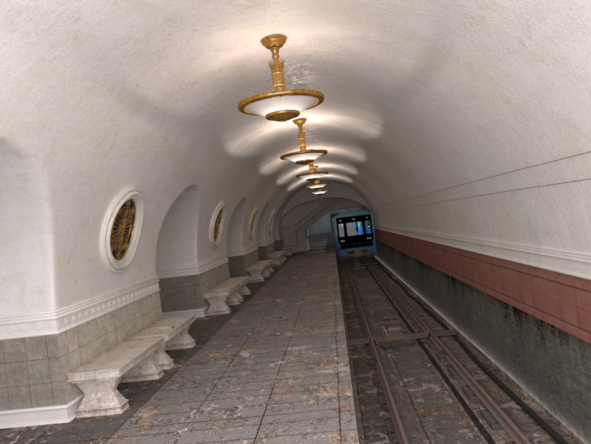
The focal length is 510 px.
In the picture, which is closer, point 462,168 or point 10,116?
point 10,116

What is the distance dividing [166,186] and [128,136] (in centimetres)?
238

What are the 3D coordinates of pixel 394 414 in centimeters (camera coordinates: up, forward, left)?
(-255, 680, -132)

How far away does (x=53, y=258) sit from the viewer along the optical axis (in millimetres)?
5610

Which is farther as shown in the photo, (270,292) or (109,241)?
(270,292)

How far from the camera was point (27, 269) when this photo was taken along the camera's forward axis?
5.62 meters

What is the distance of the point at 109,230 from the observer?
6.72m

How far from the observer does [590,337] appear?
5.18 meters

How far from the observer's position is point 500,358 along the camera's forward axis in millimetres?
8660

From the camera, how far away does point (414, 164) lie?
439 inches

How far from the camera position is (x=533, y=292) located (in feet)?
21.5

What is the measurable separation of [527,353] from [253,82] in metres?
5.54

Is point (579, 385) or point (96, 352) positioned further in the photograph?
point (96, 352)

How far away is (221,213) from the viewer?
13.5 meters

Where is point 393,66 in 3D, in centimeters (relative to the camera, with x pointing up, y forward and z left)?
(195, 642, -123)

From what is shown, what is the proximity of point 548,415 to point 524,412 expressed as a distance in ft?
0.97

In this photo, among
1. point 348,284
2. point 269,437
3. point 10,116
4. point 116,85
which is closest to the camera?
point 10,116

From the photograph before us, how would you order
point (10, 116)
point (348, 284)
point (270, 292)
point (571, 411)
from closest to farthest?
point (10, 116)
point (571, 411)
point (270, 292)
point (348, 284)

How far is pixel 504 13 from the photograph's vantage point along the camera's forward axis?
398cm

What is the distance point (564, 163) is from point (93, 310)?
18.5ft

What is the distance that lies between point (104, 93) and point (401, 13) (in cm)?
302

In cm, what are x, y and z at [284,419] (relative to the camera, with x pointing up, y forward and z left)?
(-190, 495, 11)

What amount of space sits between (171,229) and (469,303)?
6.58 m
